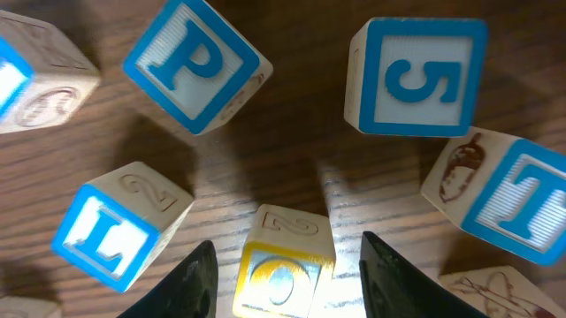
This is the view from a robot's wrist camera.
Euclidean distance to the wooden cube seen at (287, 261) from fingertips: 0.6 cm
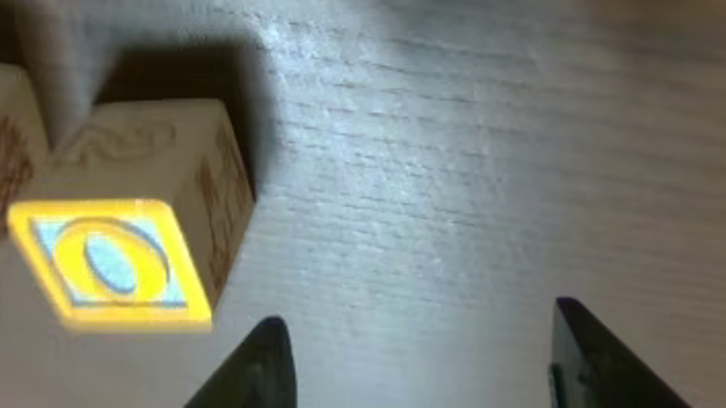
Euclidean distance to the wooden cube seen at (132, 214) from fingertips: 4.8 cm
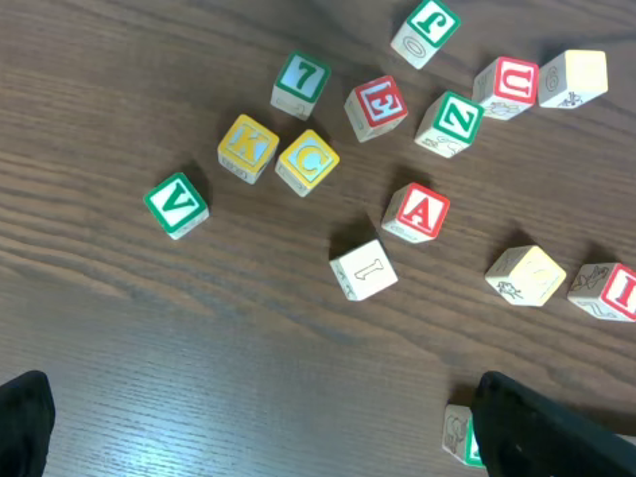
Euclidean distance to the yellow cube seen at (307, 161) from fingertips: 21.0 cm
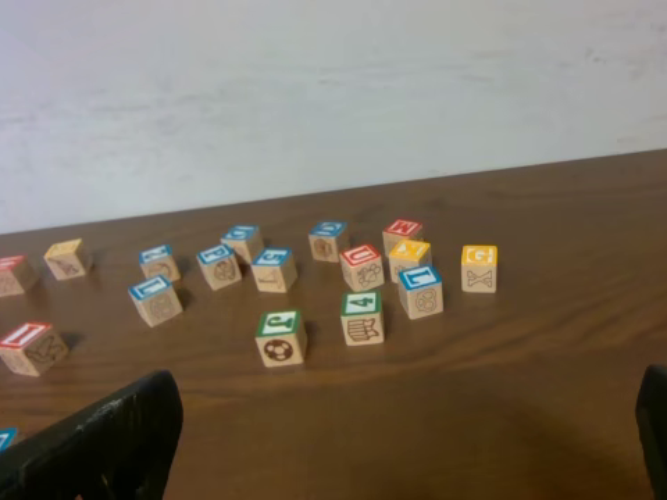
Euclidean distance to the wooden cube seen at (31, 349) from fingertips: 38.4 cm
